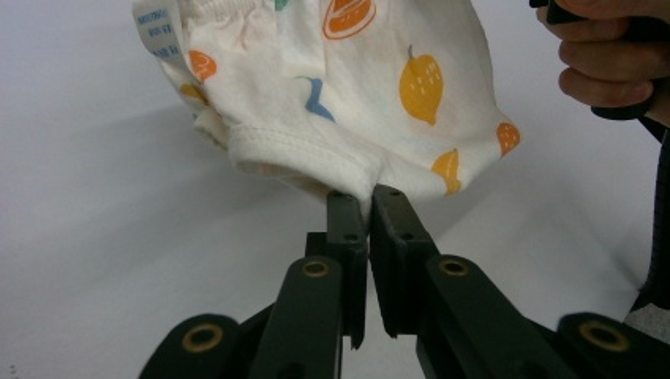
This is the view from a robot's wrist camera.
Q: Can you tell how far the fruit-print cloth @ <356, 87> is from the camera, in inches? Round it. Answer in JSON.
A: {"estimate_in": 5}
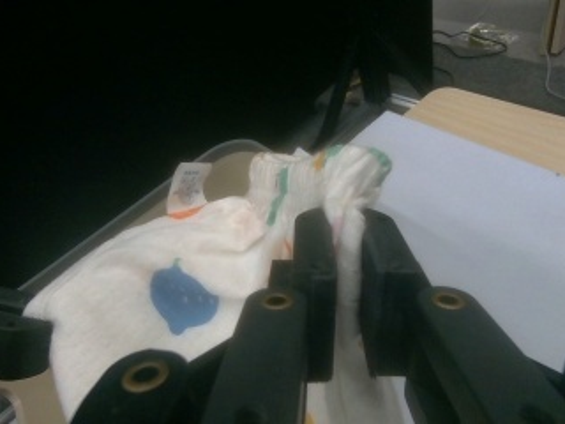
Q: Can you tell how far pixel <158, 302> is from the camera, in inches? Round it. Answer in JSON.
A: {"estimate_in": 6}
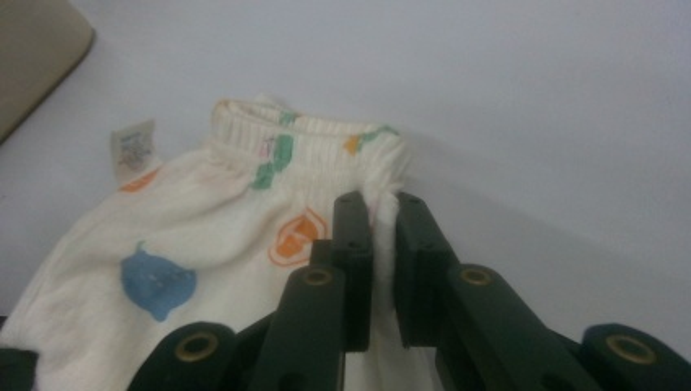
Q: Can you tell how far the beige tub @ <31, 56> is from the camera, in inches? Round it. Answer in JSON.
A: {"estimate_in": 9}
